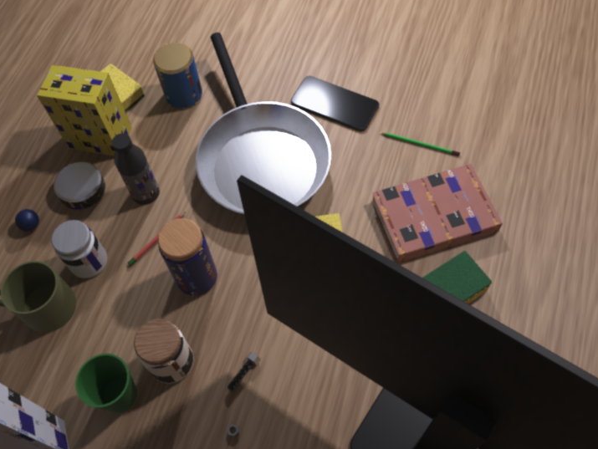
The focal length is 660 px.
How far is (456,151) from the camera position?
120.3cm

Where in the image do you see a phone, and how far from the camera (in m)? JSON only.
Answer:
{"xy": [335, 103], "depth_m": 1.264}

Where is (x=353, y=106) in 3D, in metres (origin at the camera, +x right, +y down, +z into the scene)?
(0.103, -0.224, 1.258)

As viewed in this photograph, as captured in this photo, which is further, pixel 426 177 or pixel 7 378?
pixel 426 177

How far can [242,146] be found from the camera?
123.0cm

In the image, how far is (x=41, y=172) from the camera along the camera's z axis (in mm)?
1226

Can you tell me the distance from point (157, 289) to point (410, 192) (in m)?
0.459

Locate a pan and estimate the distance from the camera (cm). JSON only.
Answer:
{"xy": [260, 147], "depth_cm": 122.8}

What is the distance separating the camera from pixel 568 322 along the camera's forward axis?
105.4 centimetres

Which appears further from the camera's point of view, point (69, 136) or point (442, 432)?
point (69, 136)

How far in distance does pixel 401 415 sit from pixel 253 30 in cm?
82.3

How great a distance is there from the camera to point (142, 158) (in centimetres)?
109.1

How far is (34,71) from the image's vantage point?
134.2 cm

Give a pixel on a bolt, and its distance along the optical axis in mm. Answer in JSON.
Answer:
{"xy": [243, 370], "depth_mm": 1023}

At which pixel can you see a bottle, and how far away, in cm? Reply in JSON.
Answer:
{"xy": [135, 170], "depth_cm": 108.8}

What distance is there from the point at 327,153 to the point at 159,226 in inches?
12.72

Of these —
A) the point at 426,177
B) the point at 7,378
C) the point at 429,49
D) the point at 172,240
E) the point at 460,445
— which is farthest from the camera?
the point at 429,49

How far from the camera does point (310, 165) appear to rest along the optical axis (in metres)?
1.205

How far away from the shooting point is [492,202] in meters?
1.159

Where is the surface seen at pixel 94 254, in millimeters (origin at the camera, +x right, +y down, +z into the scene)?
(-334, 49, 1075)

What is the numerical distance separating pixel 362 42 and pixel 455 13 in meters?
0.206
